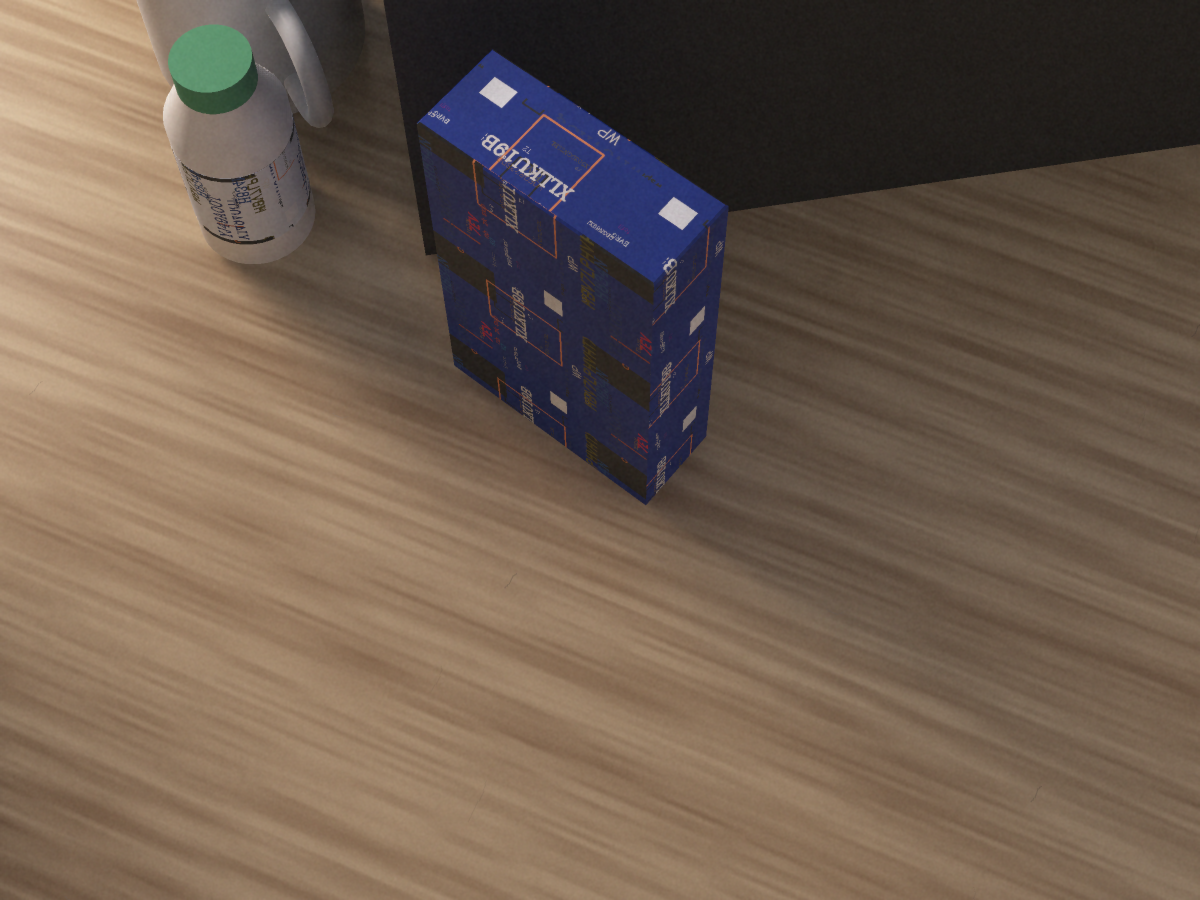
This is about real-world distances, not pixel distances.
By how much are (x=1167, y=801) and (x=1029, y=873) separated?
56 mm

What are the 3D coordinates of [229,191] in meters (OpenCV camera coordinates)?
(-0.139, -0.097, 0.727)

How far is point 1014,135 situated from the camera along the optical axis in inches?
30.23

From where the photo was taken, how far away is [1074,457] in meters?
0.735

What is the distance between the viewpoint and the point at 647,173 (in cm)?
59.9

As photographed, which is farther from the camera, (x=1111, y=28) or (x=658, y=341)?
(x=1111, y=28)

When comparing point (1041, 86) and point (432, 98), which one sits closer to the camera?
point (432, 98)

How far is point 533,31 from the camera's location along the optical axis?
0.660 meters

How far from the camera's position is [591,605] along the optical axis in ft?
2.330

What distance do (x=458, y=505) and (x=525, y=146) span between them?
172 millimetres

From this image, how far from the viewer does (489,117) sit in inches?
23.96

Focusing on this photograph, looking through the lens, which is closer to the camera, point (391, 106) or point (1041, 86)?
point (1041, 86)

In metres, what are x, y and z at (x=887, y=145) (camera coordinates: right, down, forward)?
(0.113, -0.119, 0.759)

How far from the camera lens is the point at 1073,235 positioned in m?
0.778

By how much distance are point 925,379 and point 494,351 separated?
0.169m

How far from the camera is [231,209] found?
29.06 inches

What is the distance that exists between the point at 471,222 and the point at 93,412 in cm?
19.7

